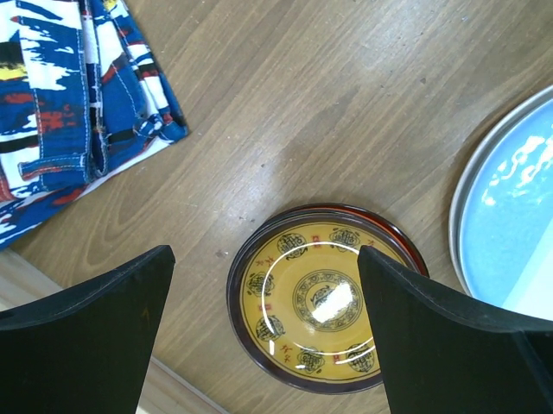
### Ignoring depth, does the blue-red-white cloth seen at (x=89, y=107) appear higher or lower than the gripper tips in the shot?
higher

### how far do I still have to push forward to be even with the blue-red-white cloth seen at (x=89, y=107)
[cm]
14.9 centimetres

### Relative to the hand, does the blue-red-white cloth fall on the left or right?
left

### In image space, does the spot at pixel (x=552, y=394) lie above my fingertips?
no

